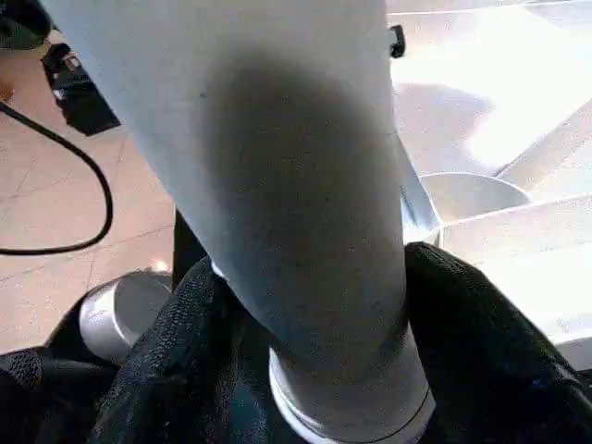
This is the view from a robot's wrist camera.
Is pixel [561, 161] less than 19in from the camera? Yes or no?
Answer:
Yes.
